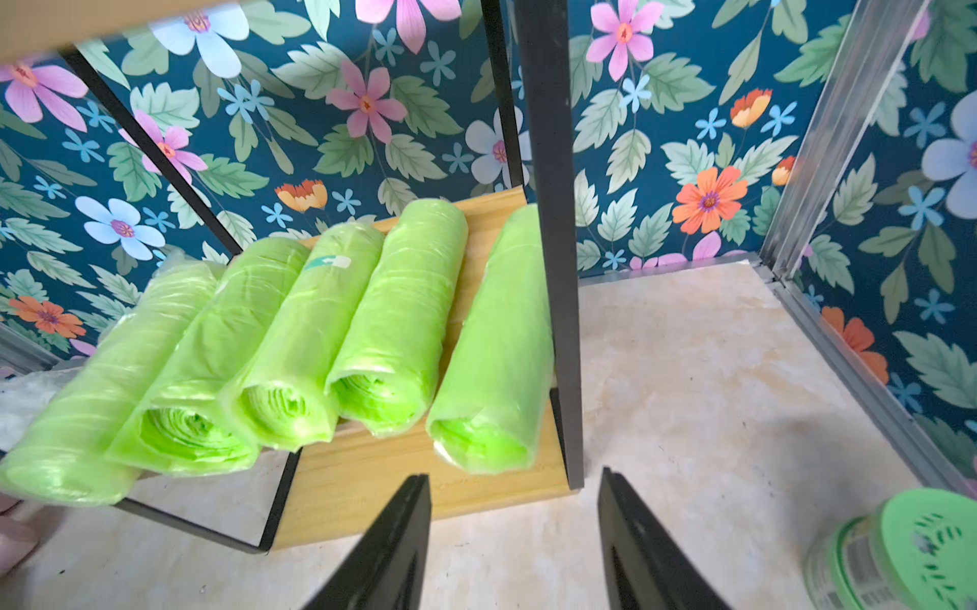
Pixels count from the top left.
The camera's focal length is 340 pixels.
**The end green roll at (486, 412) closer than 2 cm to the fingertips?
[A] Yes
[B] No**
[B] No

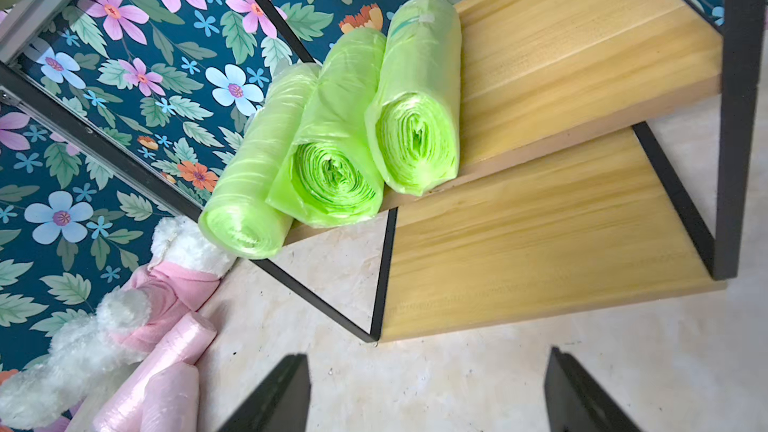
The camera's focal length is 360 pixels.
**The light green roll at (327, 188) closer than 25 cm to the fingertips?
[A] No
[B] Yes**
[B] Yes

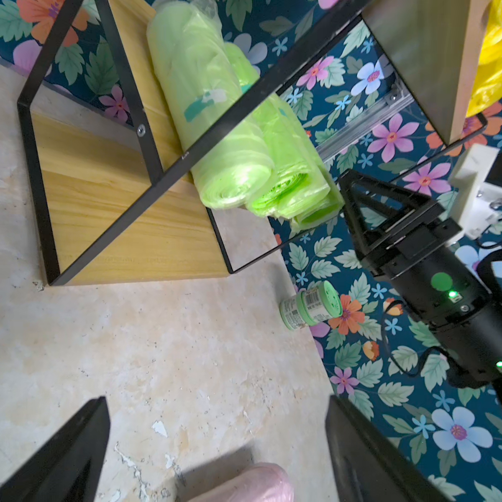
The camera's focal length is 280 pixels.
**The pink roll at (263, 483) closer than 10 cm to the fingertips?
[A] Yes
[B] No**
[B] No

